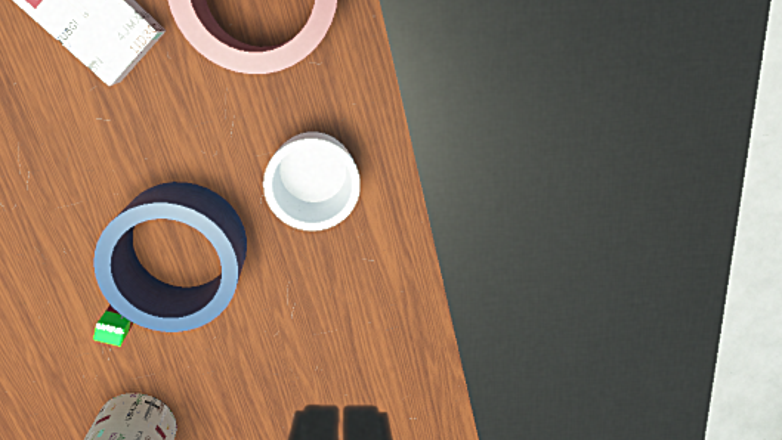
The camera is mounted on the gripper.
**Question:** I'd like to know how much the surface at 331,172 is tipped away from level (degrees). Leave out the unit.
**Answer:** 0

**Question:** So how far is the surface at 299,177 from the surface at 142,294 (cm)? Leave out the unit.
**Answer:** 14.4

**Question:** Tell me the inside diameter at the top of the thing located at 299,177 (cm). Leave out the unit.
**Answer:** 5.5

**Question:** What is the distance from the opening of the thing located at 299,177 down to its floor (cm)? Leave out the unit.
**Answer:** 3.7

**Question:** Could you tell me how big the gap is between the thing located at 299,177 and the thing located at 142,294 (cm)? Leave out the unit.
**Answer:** 3.5

